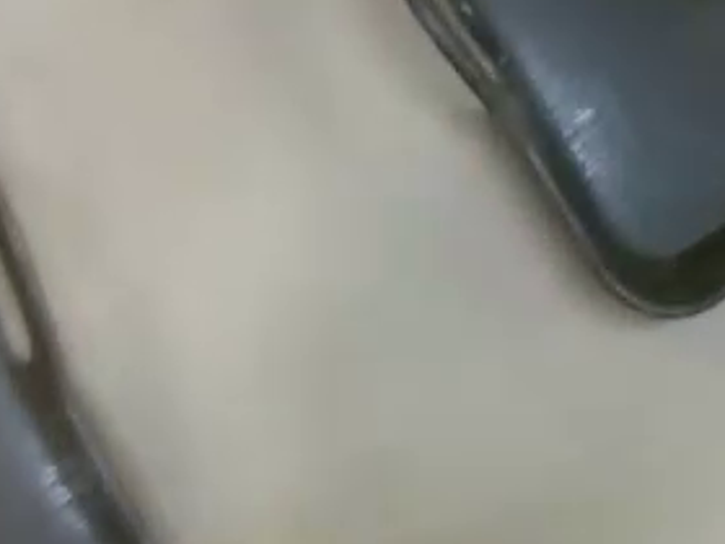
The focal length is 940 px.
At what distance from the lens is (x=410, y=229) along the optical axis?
0.339 meters

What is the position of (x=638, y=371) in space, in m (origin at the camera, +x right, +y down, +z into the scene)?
(0.107, 0.040, 0.356)

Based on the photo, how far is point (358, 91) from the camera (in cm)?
33.8

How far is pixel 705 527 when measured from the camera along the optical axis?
35.7 cm

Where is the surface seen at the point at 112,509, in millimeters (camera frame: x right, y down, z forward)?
(-87, 79, 307)

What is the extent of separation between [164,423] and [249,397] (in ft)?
0.102

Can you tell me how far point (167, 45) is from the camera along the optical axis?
0.324m

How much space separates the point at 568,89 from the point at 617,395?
0.120m

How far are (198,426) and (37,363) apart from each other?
0.194 feet

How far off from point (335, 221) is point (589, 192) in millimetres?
95

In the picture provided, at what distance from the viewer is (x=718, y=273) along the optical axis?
1.115 ft

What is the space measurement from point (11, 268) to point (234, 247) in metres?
0.078

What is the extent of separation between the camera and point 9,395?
30.5 cm

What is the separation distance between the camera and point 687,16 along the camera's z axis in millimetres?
357

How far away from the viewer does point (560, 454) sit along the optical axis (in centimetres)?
34.6

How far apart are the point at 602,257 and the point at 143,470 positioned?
179 millimetres

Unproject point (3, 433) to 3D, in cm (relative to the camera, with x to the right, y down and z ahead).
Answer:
(-12.3, 5.4, 30.3)

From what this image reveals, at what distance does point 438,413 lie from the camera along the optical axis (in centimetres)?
33.7
